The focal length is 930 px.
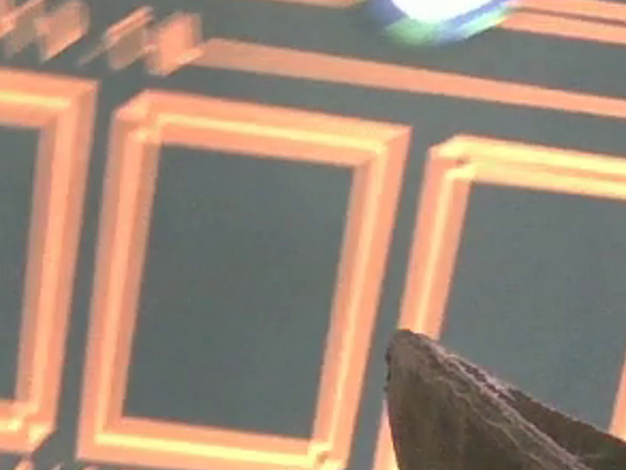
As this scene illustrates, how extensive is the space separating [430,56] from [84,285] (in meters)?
0.120

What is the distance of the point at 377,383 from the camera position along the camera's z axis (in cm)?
29.0

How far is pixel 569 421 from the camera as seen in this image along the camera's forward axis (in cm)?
11.4

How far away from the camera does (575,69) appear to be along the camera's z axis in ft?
0.926

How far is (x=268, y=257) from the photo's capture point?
27.7 cm

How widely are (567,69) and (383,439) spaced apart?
12.2 cm

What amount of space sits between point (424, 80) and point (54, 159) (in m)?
0.109

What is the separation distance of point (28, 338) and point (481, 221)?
0.139 m

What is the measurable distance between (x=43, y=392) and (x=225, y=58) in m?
0.113

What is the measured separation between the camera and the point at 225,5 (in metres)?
0.261

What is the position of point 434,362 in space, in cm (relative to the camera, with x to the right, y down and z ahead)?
(1.6, 1.8, 13.5)

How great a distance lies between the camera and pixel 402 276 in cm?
28.5

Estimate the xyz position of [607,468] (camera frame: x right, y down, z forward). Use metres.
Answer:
(0.029, 0.023, 0.098)

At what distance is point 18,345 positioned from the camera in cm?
26.9

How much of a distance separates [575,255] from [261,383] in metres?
0.101

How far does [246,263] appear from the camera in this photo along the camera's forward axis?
276 mm

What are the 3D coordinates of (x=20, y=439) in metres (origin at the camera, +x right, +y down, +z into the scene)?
(-0.090, 0.063, 0.274)

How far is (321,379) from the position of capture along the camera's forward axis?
0.942ft
